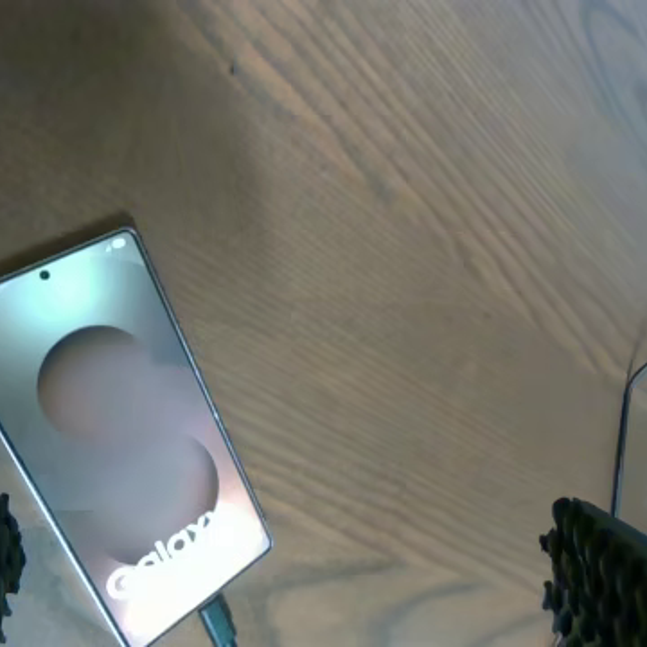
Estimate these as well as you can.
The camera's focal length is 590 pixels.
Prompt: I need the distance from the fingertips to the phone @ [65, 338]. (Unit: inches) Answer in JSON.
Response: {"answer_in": 6}

